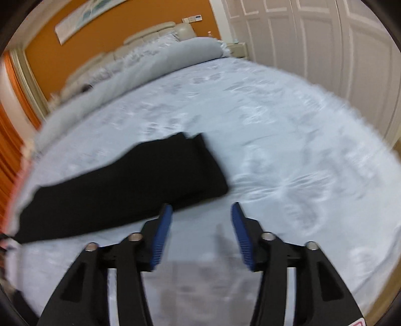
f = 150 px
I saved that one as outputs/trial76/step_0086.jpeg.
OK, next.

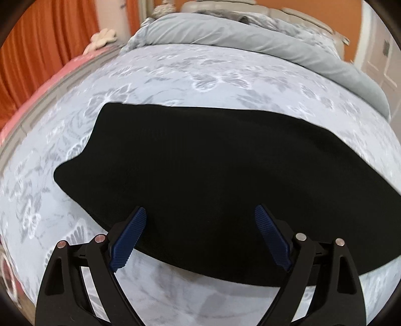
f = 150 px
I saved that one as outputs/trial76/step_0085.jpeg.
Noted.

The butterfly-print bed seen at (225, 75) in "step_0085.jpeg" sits 13.6 inches from the camera.
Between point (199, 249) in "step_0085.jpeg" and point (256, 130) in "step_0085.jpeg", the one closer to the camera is point (199, 249) in "step_0085.jpeg".
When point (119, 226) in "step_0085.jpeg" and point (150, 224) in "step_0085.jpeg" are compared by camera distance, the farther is point (150, 224) in "step_0085.jpeg".
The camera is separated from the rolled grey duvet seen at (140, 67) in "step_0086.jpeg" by 26.9 inches.
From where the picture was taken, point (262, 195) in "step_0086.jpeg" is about 6.8 inches away.
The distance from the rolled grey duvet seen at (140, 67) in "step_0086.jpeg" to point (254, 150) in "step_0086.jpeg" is 32.2 inches.
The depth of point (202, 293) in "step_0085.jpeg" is 3.9 inches.
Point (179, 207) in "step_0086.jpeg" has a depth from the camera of 7.4 inches.
